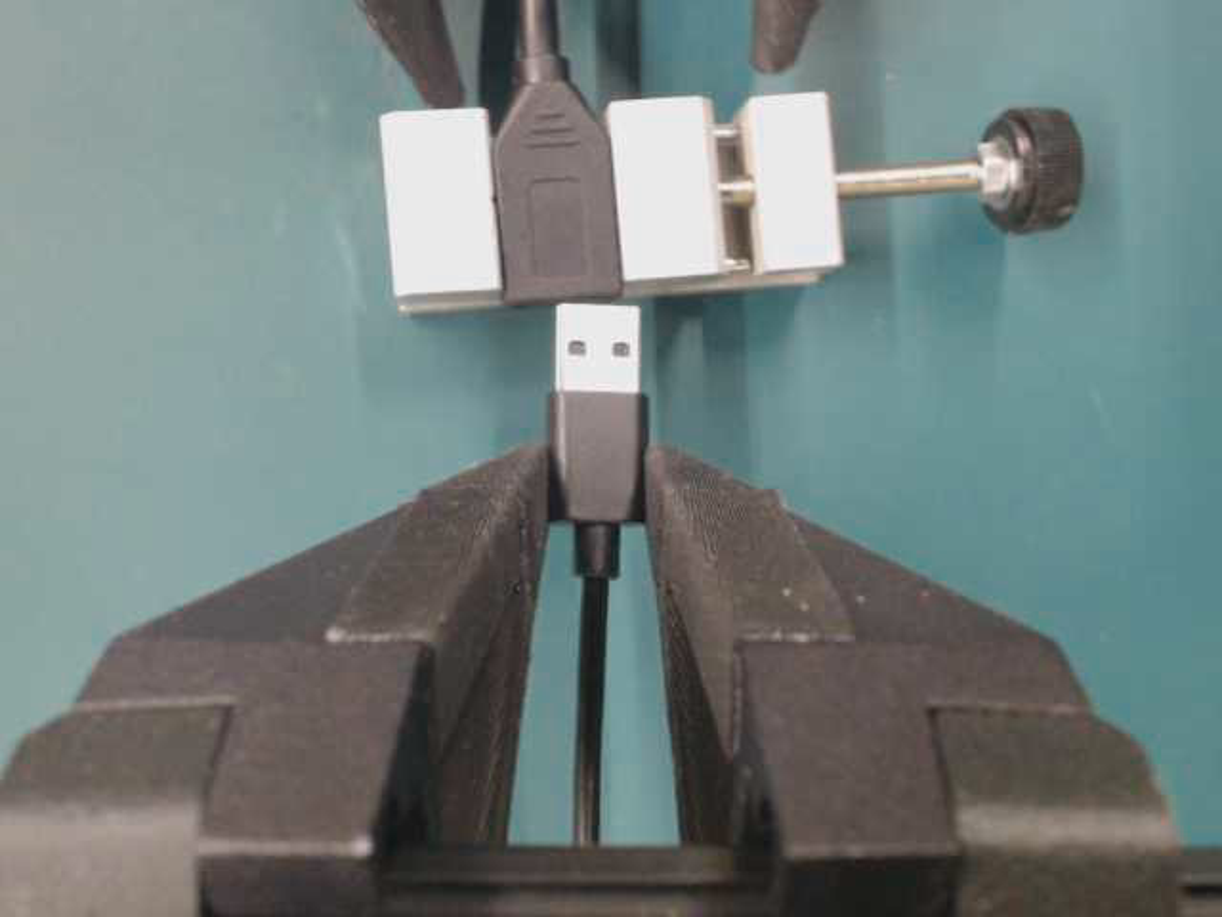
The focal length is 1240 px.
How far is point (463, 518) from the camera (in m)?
0.119
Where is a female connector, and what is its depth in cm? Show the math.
Position in the image: (562, 209)
Edge pixels: (496, 196), (614, 186)
Size in pixels = sqrt((614 - 496)**2 + (196 - 186)**2) = 118 px
Real size ~ 1.7 cm
Distance = focal length * real size / size in pixels = 1240 * 1.7 / 118 = 17.9 cm
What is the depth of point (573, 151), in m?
0.179
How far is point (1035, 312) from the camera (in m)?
0.210
